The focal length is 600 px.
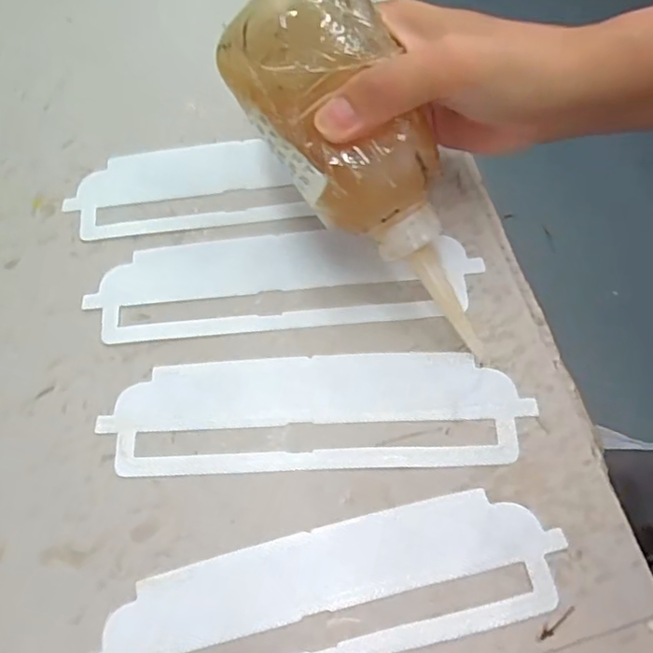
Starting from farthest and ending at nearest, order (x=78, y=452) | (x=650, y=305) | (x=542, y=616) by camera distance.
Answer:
(x=650, y=305) > (x=78, y=452) > (x=542, y=616)

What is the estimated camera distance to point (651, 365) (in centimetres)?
120.0

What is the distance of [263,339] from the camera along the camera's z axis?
0.290 meters

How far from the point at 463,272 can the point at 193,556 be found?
17.9 centimetres

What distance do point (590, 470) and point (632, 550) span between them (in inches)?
1.35

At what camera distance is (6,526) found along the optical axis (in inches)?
10.46

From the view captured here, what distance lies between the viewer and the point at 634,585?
240 millimetres

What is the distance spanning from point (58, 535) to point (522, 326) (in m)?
0.230

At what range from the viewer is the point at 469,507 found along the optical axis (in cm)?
25.5

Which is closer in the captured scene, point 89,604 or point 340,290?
point 89,604

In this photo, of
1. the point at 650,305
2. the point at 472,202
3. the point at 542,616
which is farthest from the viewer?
the point at 650,305

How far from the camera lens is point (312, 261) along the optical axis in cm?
30.3

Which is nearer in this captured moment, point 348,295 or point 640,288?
point 348,295

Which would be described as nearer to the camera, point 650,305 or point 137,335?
point 137,335

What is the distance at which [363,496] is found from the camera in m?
0.259

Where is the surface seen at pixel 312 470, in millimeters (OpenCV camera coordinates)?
(-6, 63, 265)

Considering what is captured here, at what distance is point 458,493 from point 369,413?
5.1cm

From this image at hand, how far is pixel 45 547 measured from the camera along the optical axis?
26.1 centimetres

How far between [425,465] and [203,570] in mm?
104

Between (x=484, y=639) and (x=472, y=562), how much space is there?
1.11 inches

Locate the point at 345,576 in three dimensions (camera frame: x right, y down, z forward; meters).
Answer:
(0.008, 0.103, 0.248)

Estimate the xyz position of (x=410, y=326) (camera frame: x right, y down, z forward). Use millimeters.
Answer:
(40, 0, 287)

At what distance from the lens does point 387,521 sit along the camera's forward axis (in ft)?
0.838
